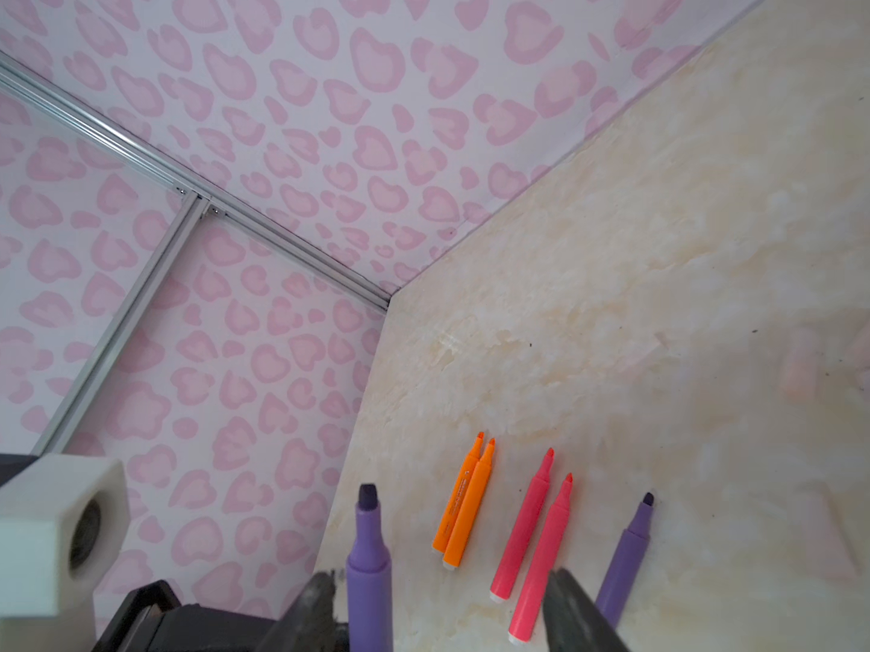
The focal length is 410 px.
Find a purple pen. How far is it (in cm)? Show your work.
Pixel: (369, 560)
Opposite edges: (348, 603), (392, 602)
Size in pixels = √((392 − 348)² + (603 − 602)²) = 44 px
Actual size ≈ 1.4 cm
Depth = focal length × actual size ÷ size in pixels = 410 × 1.4 ÷ 44 = 13.0 cm
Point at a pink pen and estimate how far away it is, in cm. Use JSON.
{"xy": [538, 487], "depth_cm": 33.5}
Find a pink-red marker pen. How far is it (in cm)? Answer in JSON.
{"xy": [526, 613], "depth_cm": 29.8}
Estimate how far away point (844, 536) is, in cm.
19.0
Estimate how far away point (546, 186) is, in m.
0.53
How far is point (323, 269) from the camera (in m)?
0.86
